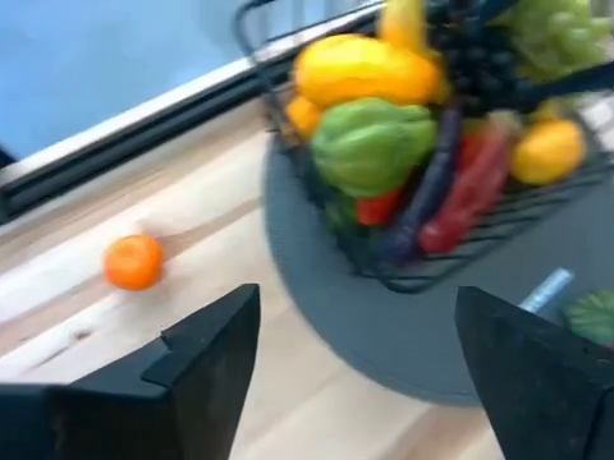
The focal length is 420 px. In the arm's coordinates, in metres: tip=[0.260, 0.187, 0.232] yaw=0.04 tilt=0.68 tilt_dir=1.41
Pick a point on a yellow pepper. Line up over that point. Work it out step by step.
Yellow pepper: at (357, 70)
Spot straight below the gripper: (295, 349)
Gap right in the image ≈ 0.033 m
Gap up in the image ≈ 0.193 m
Image right, in the arm's axes = (cos(yaw), sin(yaw)) = (cos(0.04), sin(0.04)) = (0.999, 0.040)
Image up, in the arm's axes = (-sin(yaw), cos(yaw)) = (-0.040, 0.999)
Move = gap right × image right + gap up × image up = 0.033 × (0.999, 0.040) + 0.193 × (-0.040, 0.999) = (0.025, 0.194) m
Target = tip + move = (0.260, 0.187) + (0.025, 0.194) = (0.285, 0.381) m
Length of the move = √(0.025² + 0.194²) = 0.196 m
Lined up already (within 0.02 m)? 0.196 ≥ 0.02, so no
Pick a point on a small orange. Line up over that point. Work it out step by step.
Small orange: at (132, 261)
Spot straight below the gripper: (295, 349)
Gap right in the image ≈ -0.127 m
Gap up in the image ≈ 0.062 m
Image right, in the arm's axes = (cos(yaw), sin(yaw)) = (cos(0.04), sin(0.04)) = (0.999, 0.040)
Image up, in the arm's axes = (-sin(yaw), cos(yaw)) = (-0.040, 0.999)
Move = gap right × image right + gap up × image up = -0.127 × (0.999, 0.040) + 0.062 × (-0.040, 0.999) = (-0.129, 0.057) m
Target = tip + move = (0.260, 0.187) + (-0.129, 0.057) = (0.131, 0.244) m
Length of the move = √((-0.129)² + 0.057²) = 0.141 m
Lined up already (within 0.02 m)? 0.141 ≥ 0.02, so no
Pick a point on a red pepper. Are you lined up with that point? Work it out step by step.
Red pepper: at (468, 185)
Spot straight below the gripper: (295, 349)
Gap right in the image ≈ 0.108 m
Gap up in the image ≈ 0.104 m
Image right, in the arm's axes = (cos(yaw), sin(yaw)) = (cos(0.04), sin(0.04)) = (0.999, 0.040)
Image up, in the arm's axes = (-sin(yaw), cos(yaw)) = (-0.040, 0.999)
Move = gap right × image right + gap up × image up = 0.108 × (0.999, 0.040) + 0.104 × (-0.040, 0.999) = (0.104, 0.108) m
Target = tip + move = (0.260, 0.187) + (0.104, 0.108) = (0.364, 0.295) m
Length of the move = √(0.104² + 0.108²) = 0.150 m
Lined up (within 0.02 m)? 0.150 ≥ 0.02, so no
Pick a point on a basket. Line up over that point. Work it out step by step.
Basket: at (430, 128)
Spot straight below the gripper: (295, 349)
Gap right in the image ≈ 0.090 m
Gap up in the image ≈ 0.156 m
Image right, in the arm's axes = (cos(yaw), sin(yaw)) = (cos(0.04), sin(0.04)) = (0.999, 0.040)
Image up, in the arm's axes = (-sin(yaw), cos(yaw)) = (-0.040, 0.999)
Move = gap right × image right + gap up × image up = 0.090 × (0.999, 0.040) + 0.156 × (-0.040, 0.999) = (0.084, 0.159) m
Target = tip + move = (0.260, 0.187) + (0.084, 0.159) = (0.344, 0.346) m
Length of the move = √(0.084² + 0.159²) = 0.180 m
Lined up already (within 0.02 m)? 0.180 ≥ 0.02, so no
